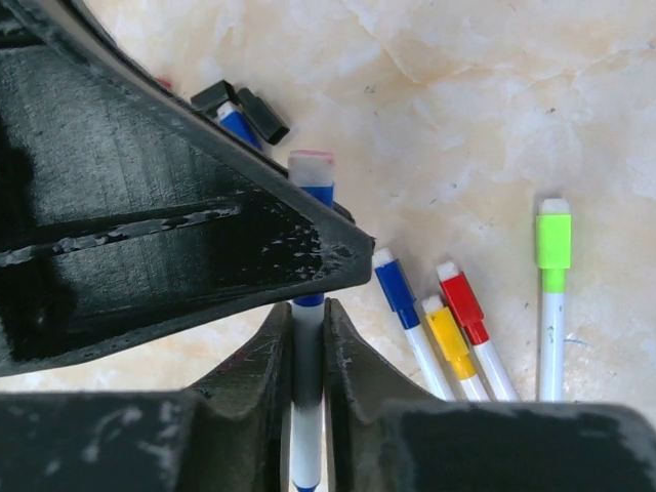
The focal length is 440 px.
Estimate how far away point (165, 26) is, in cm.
26.7
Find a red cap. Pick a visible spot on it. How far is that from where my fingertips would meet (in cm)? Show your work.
Where the fingertips would meet: pixel (311, 310), depth ≈ 14.9 cm
Red cap: pixel (462, 302), depth ≈ 20.4 cm
Ahead = object depth - fingertip depth = 20.4 - 14.9 = 5.5 cm
Right of the fingertips ≈ 6.8 cm
Down from the fingertips ≈ 0.4 cm
Total distance = sqrt(ahead^2 + right^2 + down^2) = sqrt(5.5^2 + 6.8^2 + 0.4^2) = 8.8 cm
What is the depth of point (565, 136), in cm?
20.2
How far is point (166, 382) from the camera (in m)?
0.272
